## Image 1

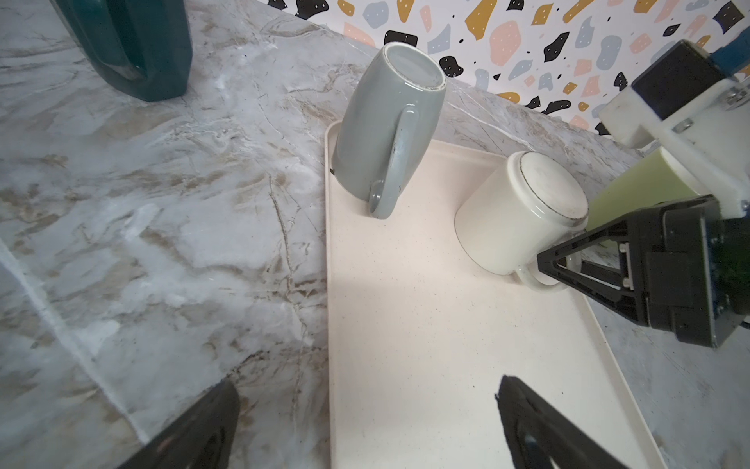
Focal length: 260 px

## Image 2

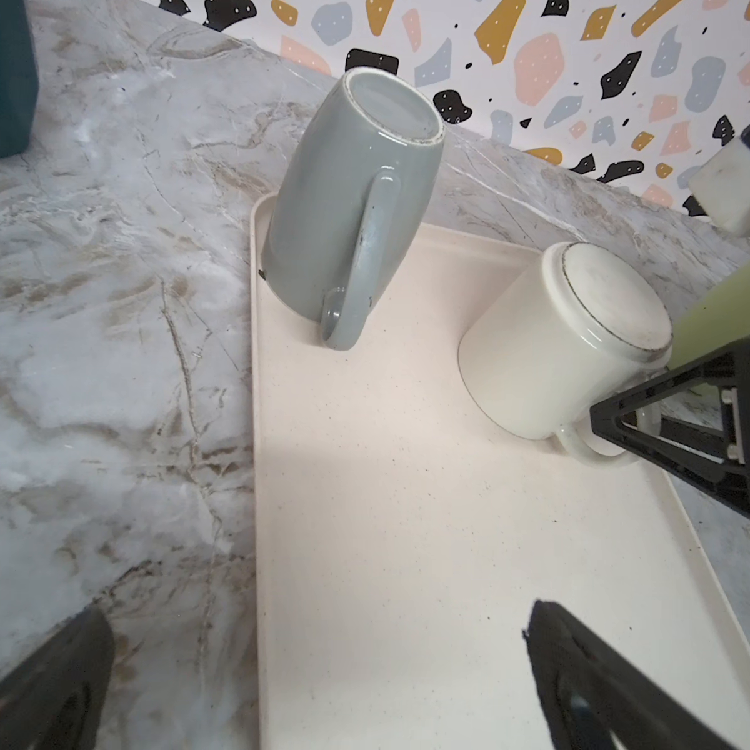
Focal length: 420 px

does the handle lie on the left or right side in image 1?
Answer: right
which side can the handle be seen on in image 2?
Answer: right
